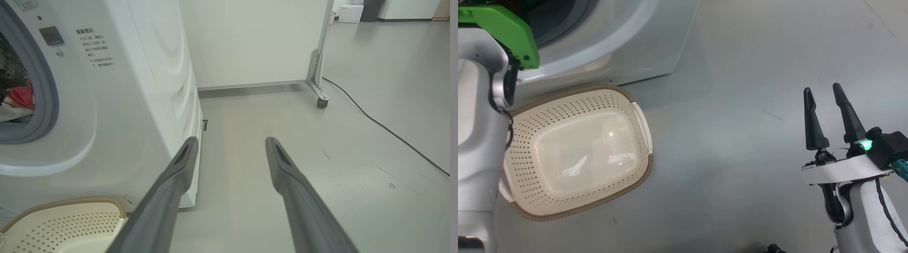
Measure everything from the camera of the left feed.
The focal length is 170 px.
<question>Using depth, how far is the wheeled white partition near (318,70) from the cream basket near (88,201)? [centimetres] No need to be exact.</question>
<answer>About 104 centimetres.</answer>
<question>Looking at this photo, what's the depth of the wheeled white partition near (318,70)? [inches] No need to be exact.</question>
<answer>The camera is 34 inches from the wheeled white partition near (318,70).</answer>
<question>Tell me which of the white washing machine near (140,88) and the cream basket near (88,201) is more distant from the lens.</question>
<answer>It's the cream basket.</answer>
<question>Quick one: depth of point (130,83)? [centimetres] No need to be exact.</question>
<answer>I'd say 24 centimetres.</answer>
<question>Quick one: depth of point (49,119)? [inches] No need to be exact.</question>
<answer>Around 11 inches.</answer>
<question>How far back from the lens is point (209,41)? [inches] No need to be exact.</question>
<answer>30 inches.</answer>
